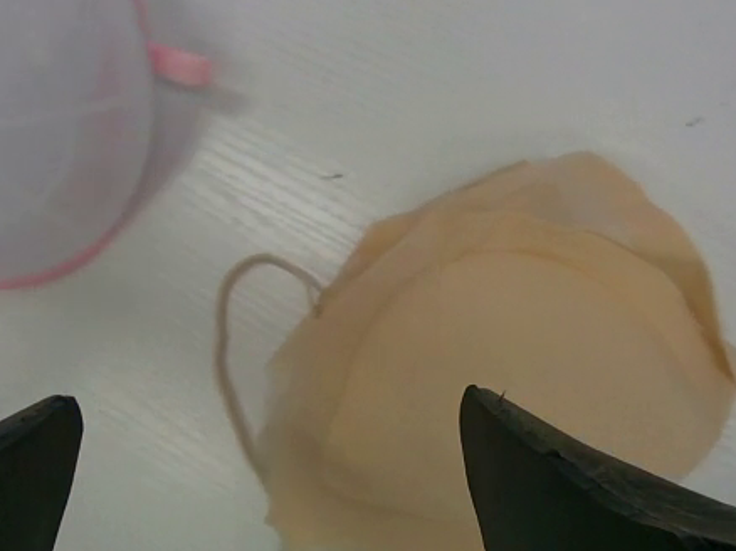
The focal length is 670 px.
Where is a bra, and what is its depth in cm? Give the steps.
Location: (523, 368)
Opposite edges: (264, 489), (688, 238)
Apparent size = sqrt((688 - 264)^2 + (489 - 238)^2) = 493 px
Real size: about 17.6 cm
Depth = focal length * real size / apparent size = 670 * 17.6 / 493 = 23.9 cm
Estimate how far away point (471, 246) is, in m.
0.237
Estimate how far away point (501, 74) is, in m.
0.271
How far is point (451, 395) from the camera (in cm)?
23.1
